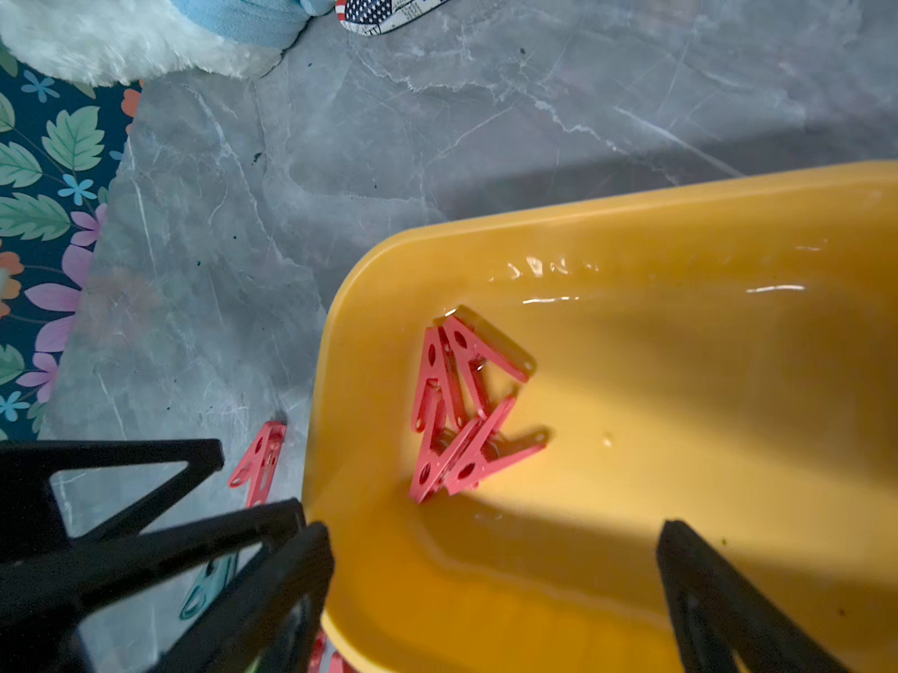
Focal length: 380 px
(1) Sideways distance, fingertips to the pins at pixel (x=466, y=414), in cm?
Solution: left by 1.0 cm
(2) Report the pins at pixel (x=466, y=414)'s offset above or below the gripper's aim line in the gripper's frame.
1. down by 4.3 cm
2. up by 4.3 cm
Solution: 1.
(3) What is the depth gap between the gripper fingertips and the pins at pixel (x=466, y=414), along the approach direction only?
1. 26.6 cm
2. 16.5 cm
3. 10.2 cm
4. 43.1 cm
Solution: 3.
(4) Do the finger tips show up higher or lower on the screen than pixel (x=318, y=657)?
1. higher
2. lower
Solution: 1.
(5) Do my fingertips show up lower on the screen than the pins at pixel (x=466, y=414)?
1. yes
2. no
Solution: 1.
